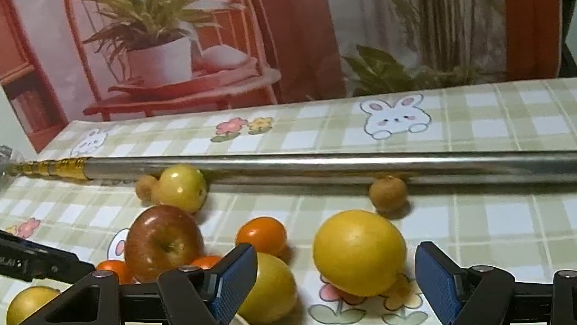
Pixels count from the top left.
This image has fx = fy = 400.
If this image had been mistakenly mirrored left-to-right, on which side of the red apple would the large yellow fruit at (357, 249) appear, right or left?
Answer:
left
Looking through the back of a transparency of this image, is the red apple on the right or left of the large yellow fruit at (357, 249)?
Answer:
right
